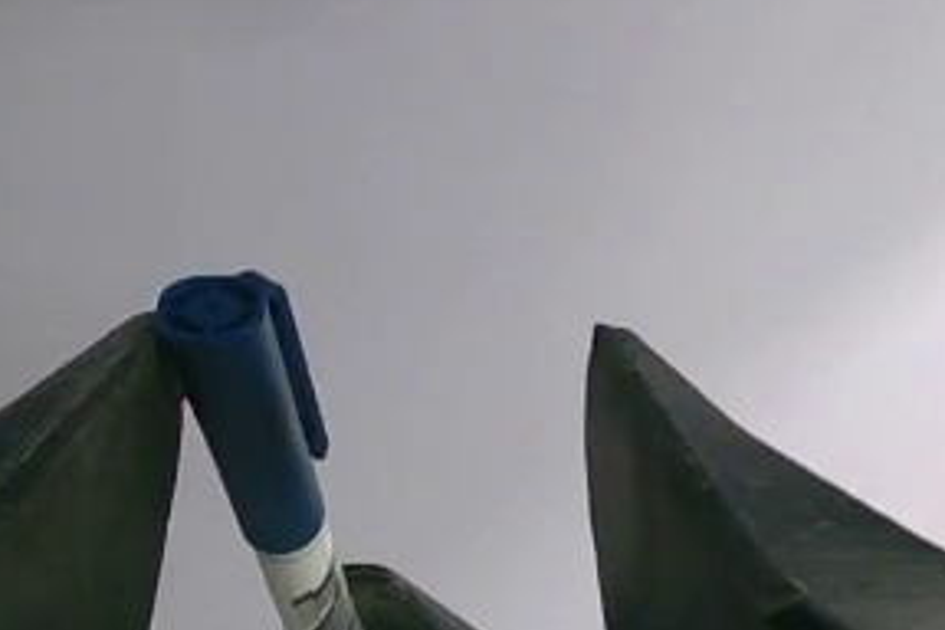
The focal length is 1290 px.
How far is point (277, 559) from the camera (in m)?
0.159
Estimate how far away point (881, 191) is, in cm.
68.7
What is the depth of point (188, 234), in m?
0.622
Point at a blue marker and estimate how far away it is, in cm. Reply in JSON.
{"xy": [231, 339], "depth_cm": 13.6}
